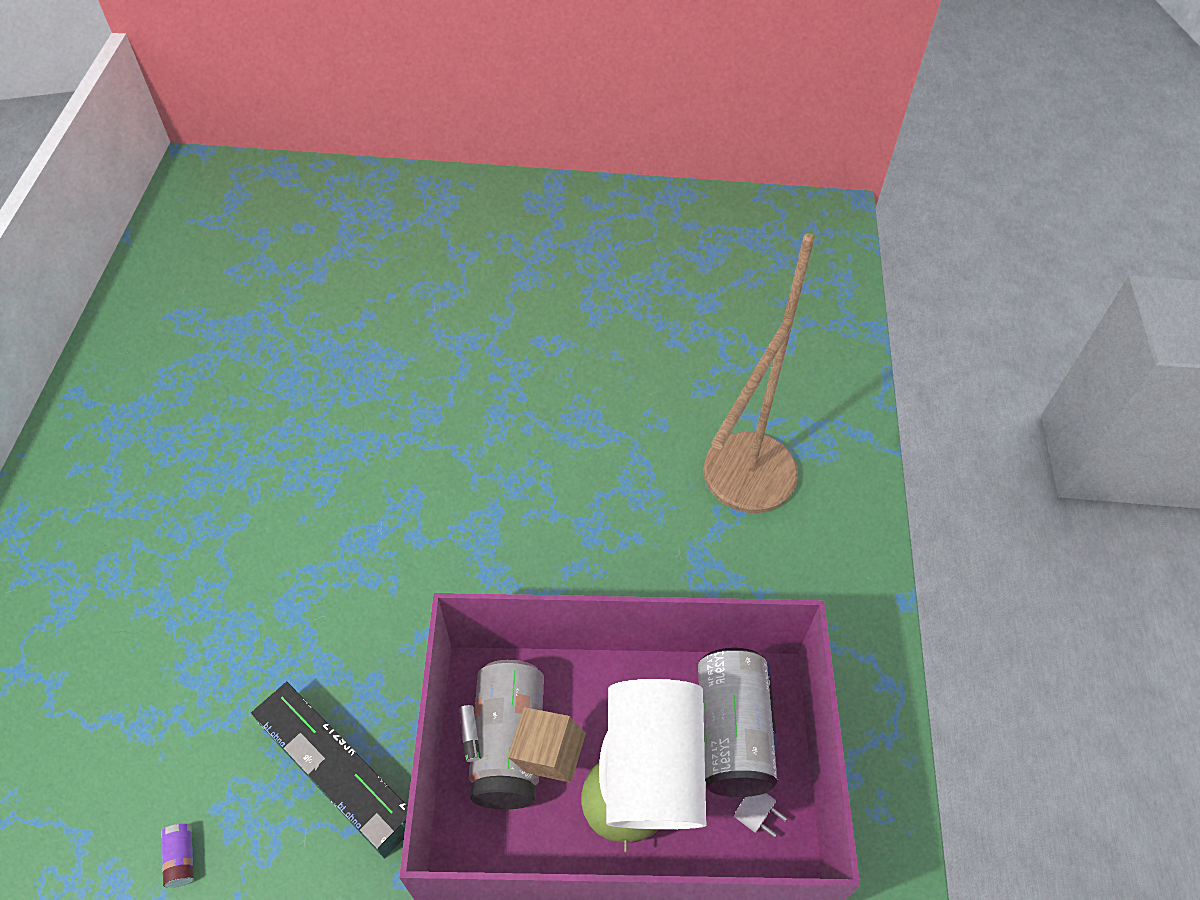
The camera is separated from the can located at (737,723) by 90 centimetres.
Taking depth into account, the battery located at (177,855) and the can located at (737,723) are 53 centimetres apart.
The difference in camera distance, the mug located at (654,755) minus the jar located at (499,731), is -13 centimetres.
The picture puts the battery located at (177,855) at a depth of 92 centimetres.
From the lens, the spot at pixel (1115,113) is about 278 centimetres away.
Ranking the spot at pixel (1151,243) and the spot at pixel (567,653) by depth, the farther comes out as the spot at pixel (1151,243).
